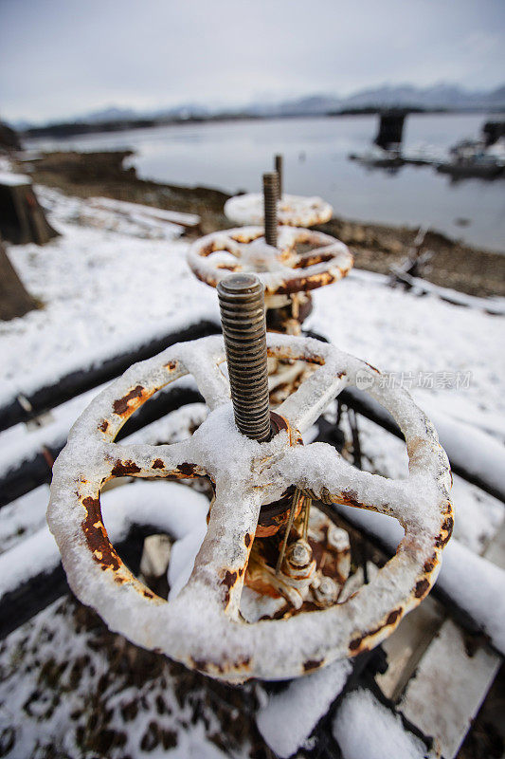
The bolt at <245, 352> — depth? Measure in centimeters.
I'd say 34.9 centimeters.
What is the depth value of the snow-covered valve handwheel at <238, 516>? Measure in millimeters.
I'd say 370 millimeters.
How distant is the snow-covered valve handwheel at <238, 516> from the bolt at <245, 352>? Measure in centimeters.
About 13.6 centimeters.
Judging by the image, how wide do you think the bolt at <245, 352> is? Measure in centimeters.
Best guess: 3.0 centimeters.
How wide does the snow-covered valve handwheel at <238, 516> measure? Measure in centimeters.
About 32.7 centimeters, judging by the image.
